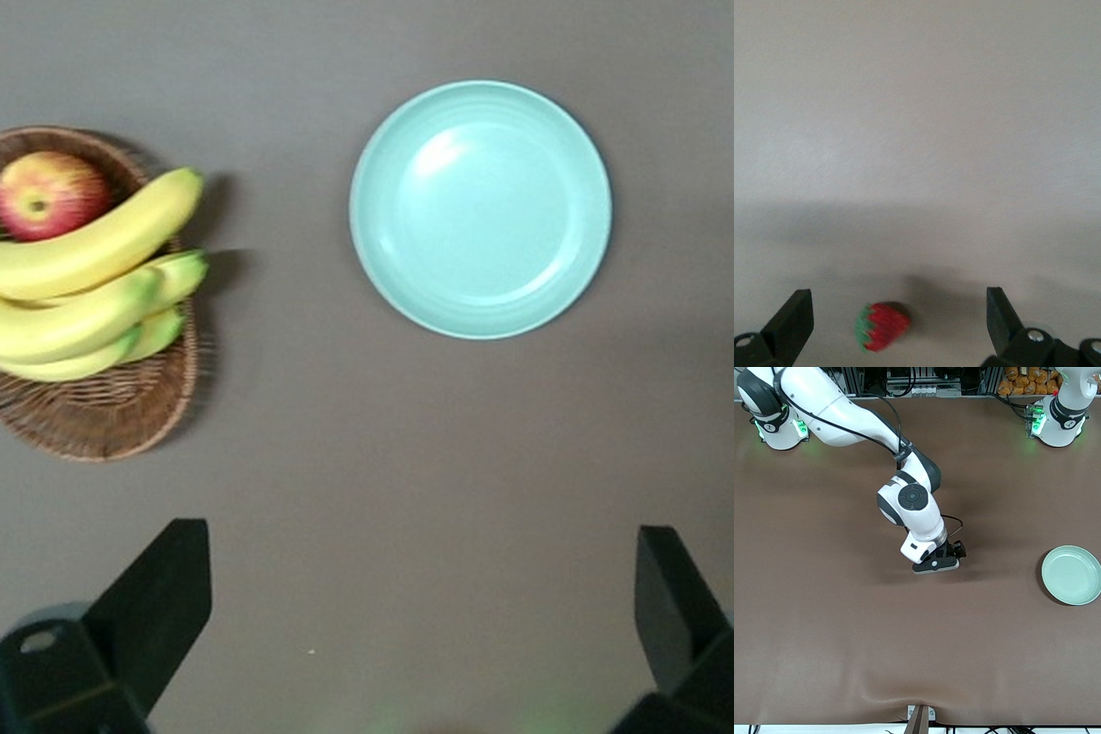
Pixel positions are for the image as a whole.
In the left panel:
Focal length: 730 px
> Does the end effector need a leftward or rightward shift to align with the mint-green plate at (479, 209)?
Right.
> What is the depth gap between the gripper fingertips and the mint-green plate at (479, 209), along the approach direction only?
Approximately 42.2 centimetres.
